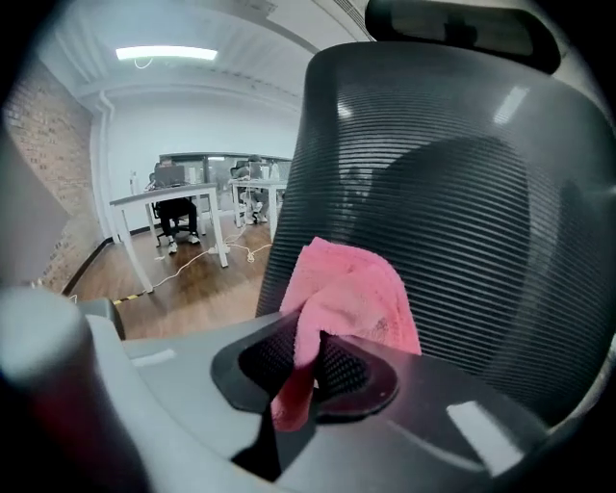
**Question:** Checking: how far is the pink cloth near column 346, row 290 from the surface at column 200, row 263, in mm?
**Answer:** 1606 mm

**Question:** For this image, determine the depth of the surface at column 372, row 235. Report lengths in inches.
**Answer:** 3.4 in

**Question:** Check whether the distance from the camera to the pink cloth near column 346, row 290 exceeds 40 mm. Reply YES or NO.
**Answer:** YES

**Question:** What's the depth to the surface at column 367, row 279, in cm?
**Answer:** 9.3 cm

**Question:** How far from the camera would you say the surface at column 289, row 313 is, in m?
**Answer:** 0.096 m

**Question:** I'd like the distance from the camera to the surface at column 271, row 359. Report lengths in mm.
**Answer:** 68 mm

